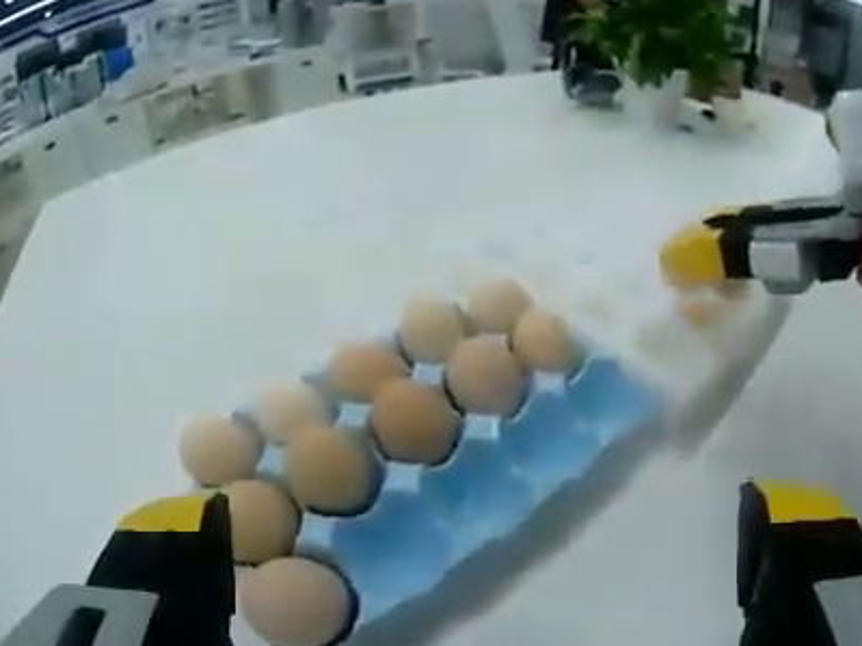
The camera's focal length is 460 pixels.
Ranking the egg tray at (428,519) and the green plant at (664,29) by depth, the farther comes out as the green plant.
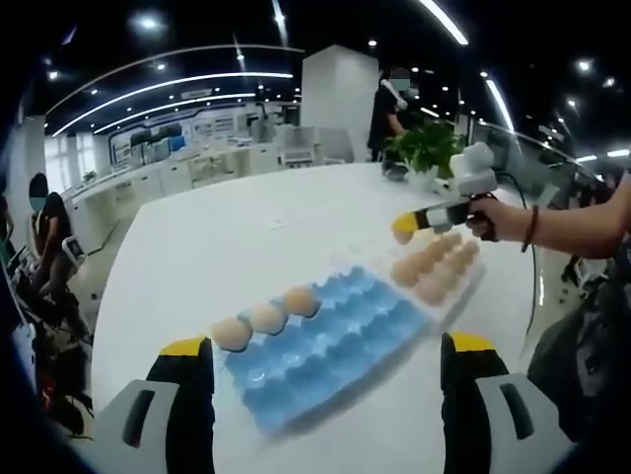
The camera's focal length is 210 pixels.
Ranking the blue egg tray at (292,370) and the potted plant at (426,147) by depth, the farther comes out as the potted plant.
